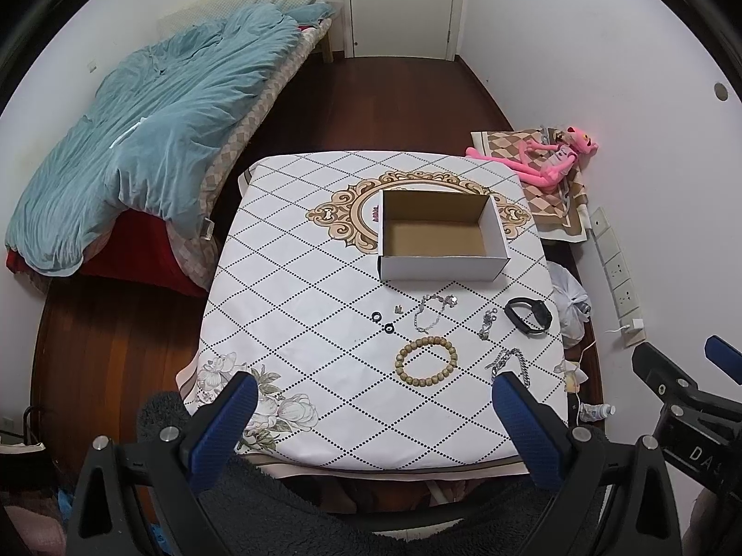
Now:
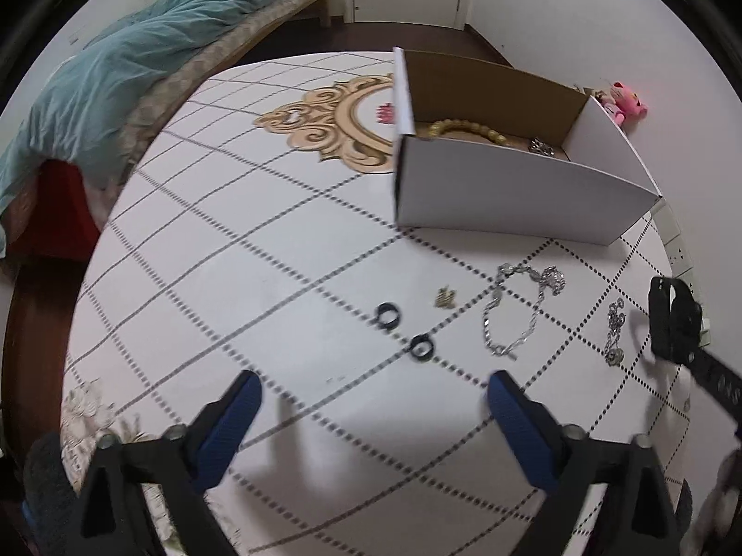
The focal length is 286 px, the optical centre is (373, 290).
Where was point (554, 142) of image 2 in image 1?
[472, 221]
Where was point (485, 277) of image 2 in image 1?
[416, 301]
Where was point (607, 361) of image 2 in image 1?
[480, 337]
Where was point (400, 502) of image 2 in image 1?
[382, 388]
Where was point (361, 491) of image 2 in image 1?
[366, 383]
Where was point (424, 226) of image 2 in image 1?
[392, 279]
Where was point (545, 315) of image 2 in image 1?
[444, 316]
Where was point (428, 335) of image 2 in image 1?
[391, 323]
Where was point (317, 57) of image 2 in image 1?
[334, 157]
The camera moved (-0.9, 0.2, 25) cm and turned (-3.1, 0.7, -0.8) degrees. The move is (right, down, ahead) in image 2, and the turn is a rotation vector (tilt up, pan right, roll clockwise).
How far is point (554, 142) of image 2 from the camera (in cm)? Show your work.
Same point in image 1: (472, 221)
Lens distortion: too large to triangulate
Depth ≈ 21.0 cm
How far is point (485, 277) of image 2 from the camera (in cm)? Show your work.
Same point in image 1: (416, 301)
Lens distortion: small
Corrected for the turn = (416, 301) rotated by (3.1, -0.7, 0.8) degrees = (412, 286)
Shift in x = 412 - 485 = -73 px
Pixels from centre = 412 - 373 = 39 px
Depth = (focal length · move right - pixels from centre · move ahead) / shift = (286 · (-0.9) - 39 · 25) / (-73) = (-257.4 - 975) / (-73) = -1232.4 / (-73) = 16.9 cm
